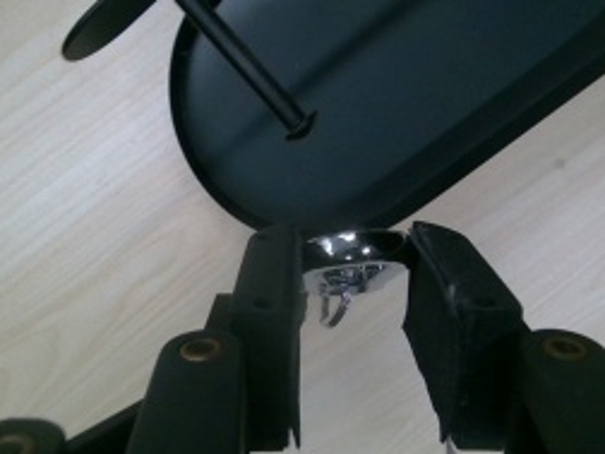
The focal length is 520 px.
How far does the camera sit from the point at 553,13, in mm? I'd estimate 280 millimeters.
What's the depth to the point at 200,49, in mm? I'd say 272 millimeters.
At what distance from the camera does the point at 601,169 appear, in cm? 30.3 centimeters, roughly.
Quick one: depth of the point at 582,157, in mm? Roughly 301 millimeters.
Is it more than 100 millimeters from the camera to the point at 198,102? Yes.
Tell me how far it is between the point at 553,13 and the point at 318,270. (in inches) Straight line: 9.7 inches.
